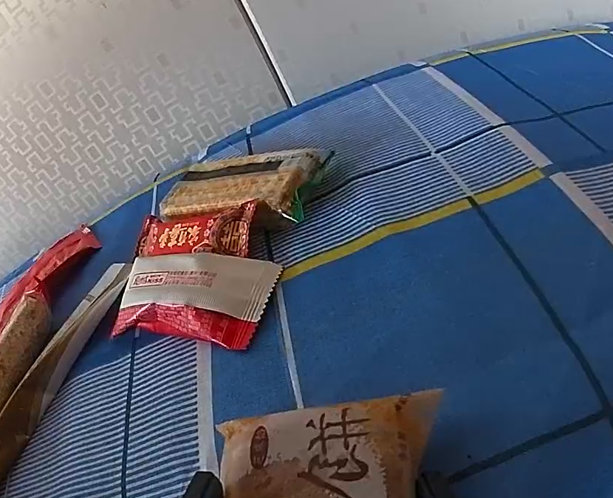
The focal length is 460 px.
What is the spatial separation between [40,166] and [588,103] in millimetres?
394

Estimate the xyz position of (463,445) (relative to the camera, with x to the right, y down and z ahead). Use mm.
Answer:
(44, 52, 111)

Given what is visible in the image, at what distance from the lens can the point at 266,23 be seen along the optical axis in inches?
12.14

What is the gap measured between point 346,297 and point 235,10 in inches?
9.59

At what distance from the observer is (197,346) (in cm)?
17.9

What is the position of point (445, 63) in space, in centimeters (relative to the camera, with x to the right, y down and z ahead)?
(9.2, -13.1, 28.4)

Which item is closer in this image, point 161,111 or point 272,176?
point 272,176

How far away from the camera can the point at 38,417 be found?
7.39 inches

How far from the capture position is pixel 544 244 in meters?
0.151

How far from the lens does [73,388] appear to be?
0.194m

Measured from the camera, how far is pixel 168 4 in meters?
0.286

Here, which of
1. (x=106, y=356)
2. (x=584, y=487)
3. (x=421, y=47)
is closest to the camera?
(x=584, y=487)

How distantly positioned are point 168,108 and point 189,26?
68 mm

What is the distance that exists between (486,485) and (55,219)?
15.53 inches

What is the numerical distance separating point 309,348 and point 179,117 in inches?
9.97

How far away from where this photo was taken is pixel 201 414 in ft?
0.504

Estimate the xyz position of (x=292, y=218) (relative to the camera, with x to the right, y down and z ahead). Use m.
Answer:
(-0.007, -0.014, 0.209)

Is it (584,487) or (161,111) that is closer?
(584,487)

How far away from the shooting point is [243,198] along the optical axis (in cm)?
22.0

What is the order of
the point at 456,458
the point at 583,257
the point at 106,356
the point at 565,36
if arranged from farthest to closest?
the point at 565,36 > the point at 106,356 > the point at 583,257 > the point at 456,458

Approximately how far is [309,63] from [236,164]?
13.5 cm

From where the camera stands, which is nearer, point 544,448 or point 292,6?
point 544,448

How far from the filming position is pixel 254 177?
23.1cm
